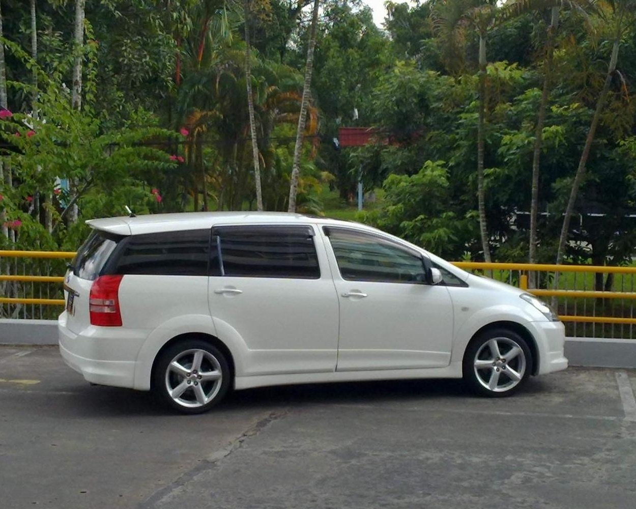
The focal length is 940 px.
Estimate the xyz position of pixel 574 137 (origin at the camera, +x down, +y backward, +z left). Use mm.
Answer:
(-2037, -16344, -4470)

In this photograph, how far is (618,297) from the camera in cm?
984

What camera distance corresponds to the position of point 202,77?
2867 cm

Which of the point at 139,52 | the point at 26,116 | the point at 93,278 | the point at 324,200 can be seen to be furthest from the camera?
the point at 324,200

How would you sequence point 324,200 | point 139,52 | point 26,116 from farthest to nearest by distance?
point 324,200 → point 139,52 → point 26,116

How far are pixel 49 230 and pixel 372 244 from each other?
7.06 meters

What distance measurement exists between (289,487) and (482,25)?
32.3 ft

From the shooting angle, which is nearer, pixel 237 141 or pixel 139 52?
pixel 139 52

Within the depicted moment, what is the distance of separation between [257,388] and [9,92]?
417 inches

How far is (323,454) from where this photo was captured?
6.65 m

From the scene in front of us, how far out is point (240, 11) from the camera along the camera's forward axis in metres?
26.6

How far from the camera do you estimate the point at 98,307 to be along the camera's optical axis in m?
7.47

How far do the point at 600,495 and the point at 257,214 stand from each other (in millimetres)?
3842

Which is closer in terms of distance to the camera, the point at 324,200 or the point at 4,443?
the point at 4,443

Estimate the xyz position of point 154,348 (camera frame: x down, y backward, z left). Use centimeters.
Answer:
(76, -756, 132)

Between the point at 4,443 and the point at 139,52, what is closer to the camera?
the point at 4,443

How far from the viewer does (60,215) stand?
13562mm

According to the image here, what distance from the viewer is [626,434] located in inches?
287

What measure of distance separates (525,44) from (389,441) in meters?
14.8

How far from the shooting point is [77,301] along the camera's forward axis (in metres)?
7.75

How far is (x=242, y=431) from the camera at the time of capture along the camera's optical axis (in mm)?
7273

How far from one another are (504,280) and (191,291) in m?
3.80

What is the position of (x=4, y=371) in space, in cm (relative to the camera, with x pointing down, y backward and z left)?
(119, -952, 319)
